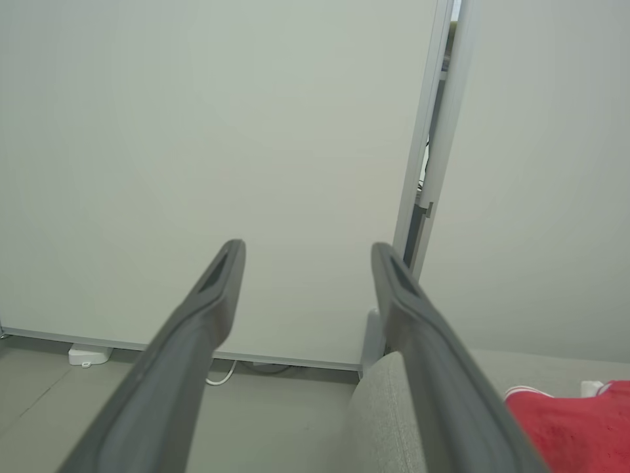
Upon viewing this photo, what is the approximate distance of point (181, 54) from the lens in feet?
1.913

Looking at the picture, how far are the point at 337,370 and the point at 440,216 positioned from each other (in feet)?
1.654

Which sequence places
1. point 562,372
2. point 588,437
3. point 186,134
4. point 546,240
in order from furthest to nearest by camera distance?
1. point 546,240
2. point 186,134
3. point 562,372
4. point 588,437

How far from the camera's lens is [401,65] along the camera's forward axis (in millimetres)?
587

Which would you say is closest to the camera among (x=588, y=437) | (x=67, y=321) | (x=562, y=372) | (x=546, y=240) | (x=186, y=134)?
(x=588, y=437)

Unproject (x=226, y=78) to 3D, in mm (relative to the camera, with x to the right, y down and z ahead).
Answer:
(-167, -298, 596)

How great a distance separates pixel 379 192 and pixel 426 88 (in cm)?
21.4

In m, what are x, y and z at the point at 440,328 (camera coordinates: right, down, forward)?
(0.028, 0.021, 0.073)

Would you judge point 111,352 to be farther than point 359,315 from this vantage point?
Yes

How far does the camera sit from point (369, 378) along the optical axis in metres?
0.458

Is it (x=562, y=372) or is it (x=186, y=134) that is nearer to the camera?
(x=562, y=372)

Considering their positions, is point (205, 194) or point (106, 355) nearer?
point (205, 194)

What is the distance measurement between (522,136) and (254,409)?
0.820 m

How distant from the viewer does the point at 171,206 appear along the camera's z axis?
2.219ft

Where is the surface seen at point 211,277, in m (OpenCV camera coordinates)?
(-0.029, 0.011, 0.089)

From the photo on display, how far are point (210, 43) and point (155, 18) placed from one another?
108 mm

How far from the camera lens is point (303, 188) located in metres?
0.662

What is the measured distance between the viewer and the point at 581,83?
585 millimetres

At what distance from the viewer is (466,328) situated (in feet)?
2.524

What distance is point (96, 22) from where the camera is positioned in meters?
0.565

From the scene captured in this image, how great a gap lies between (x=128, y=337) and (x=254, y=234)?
1.402 ft

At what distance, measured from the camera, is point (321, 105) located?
2.002ft

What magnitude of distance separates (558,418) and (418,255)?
18.66 inches
